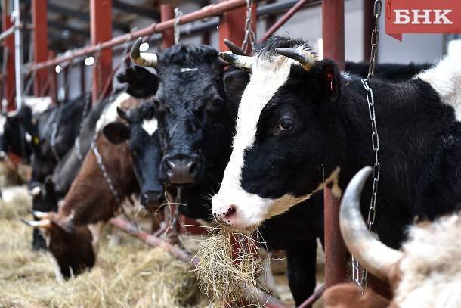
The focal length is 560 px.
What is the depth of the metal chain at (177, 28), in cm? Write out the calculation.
Edges: (178, 7), (177, 44)
True size: about 25.4 cm
Size in the image = sqrt((178 - 177)^2 + (44 - 7)^2) = 37 px
Distance from the camera = focal length * true size / size in the image = 560 * 25.4 / 37 = 384.4 cm
